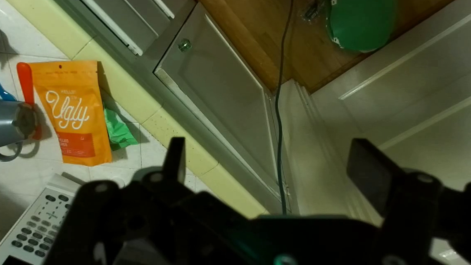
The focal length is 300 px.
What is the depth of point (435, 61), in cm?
104.5
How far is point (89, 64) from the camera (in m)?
0.471
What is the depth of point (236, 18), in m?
1.285
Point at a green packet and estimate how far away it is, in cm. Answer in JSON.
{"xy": [119, 130], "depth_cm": 50.6}
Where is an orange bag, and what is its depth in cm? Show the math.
Position in the image: (73, 112)
Endpoints: (62, 61), (78, 164)
Span in the image = √((78 − 62)² + (164 − 61)²) = 104 px
Real span ≈ 17.7 cm
Depth = focal length × real span / span in the image = 300 × 17.7 / 104 = 51.1 cm
